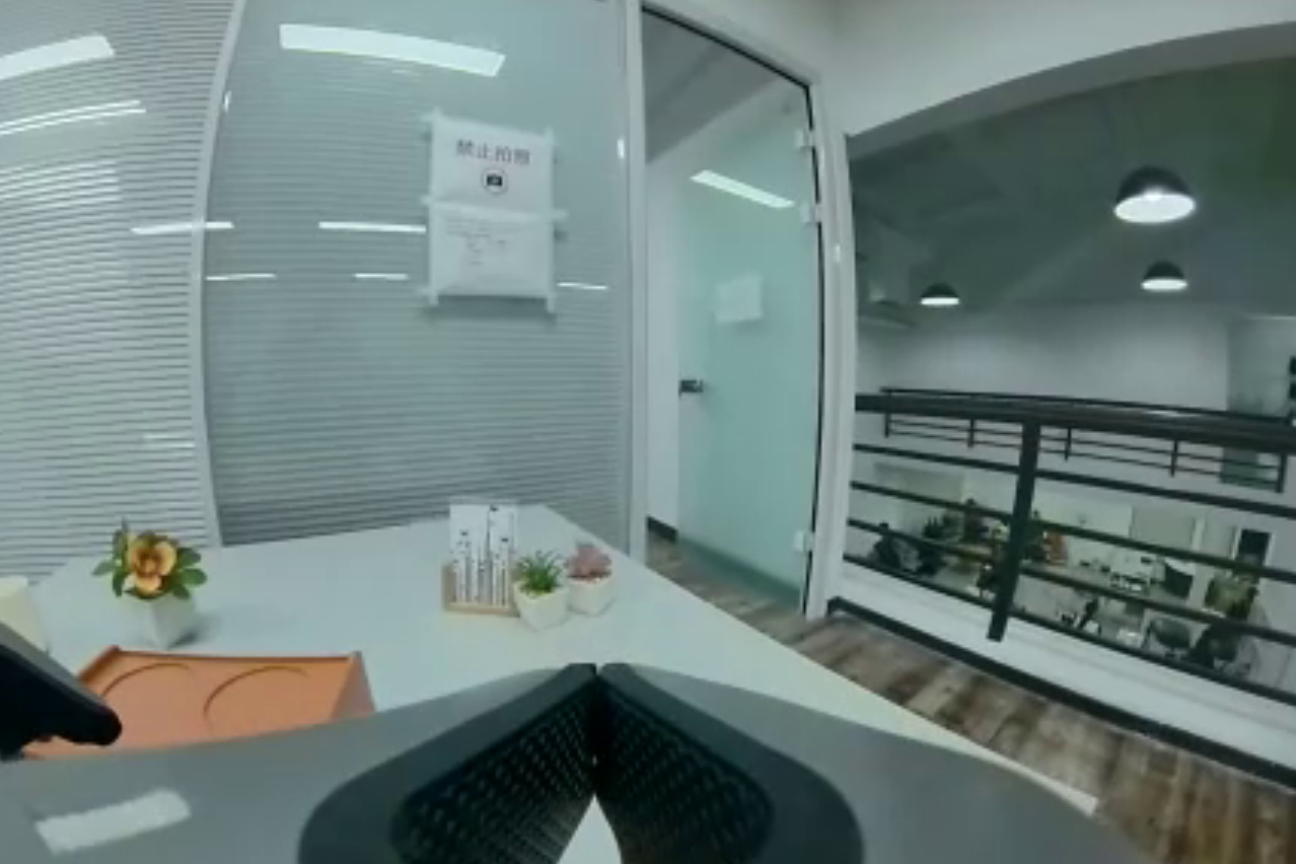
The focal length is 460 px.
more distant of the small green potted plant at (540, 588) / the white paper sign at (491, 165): The white paper sign.
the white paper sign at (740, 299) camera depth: 200.4 cm.
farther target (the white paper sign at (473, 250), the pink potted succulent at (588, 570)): The white paper sign.
